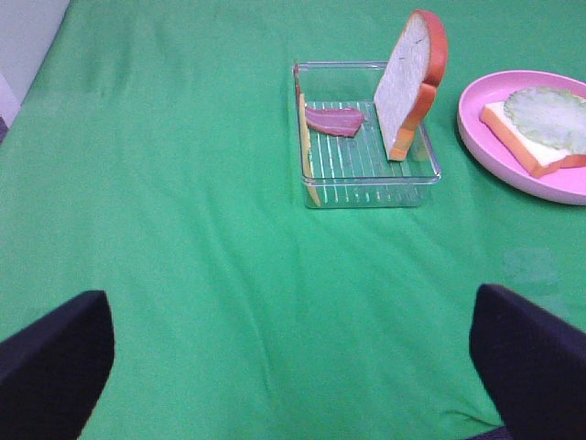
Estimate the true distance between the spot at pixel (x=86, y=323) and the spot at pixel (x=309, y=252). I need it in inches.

12.8

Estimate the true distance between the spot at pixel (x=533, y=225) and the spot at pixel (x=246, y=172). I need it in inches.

11.6

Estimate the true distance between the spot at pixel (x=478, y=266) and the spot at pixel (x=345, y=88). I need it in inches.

10.6

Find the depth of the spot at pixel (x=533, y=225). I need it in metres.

0.453

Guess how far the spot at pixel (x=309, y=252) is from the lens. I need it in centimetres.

42.3

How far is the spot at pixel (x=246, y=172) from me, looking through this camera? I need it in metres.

0.487

